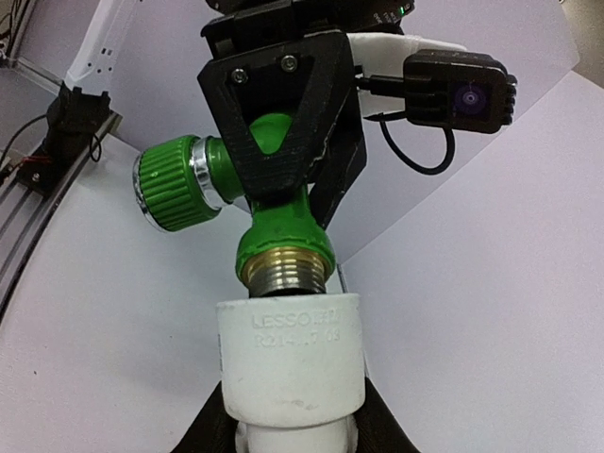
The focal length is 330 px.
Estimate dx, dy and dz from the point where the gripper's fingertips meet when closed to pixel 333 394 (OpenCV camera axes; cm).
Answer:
(0.6, -1.4, -2.8)

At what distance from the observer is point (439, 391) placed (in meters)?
0.60

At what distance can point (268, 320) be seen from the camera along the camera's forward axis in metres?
0.07

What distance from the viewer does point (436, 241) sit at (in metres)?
0.80

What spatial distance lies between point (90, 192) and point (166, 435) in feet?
1.34

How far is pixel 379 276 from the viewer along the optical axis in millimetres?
883

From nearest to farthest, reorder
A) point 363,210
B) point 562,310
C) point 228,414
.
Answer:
point 228,414 < point 562,310 < point 363,210

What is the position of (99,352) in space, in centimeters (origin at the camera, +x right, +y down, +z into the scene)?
(-25.1, 16.1, 34.5)

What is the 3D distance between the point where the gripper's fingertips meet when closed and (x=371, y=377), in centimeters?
74.9

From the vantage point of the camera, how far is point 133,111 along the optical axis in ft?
1.99

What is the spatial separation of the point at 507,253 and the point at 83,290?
808 mm

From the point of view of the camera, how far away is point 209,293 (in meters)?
0.55

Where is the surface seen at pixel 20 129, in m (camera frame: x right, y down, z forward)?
(-0.481, -0.171, 0.411)

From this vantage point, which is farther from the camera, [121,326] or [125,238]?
[125,238]

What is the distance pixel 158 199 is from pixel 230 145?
0.04 metres

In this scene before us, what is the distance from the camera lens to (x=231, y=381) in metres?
0.07

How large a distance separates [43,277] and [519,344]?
818 mm

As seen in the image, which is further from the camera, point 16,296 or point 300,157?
point 16,296

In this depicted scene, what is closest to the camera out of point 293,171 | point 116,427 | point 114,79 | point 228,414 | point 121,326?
point 228,414

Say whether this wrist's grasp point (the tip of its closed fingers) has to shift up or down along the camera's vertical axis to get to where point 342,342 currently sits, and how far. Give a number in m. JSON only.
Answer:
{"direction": "up", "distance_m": 0.025}

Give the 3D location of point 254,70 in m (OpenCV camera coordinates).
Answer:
(-0.017, -0.065, 0.123)

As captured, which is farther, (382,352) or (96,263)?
(382,352)

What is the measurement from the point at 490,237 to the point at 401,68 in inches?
26.68

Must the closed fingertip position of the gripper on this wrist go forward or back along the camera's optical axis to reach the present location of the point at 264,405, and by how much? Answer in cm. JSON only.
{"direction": "back", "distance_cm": 3.1}

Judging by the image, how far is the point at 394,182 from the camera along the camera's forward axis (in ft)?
2.76

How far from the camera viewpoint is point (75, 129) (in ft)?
1.30

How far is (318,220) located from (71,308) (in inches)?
15.73
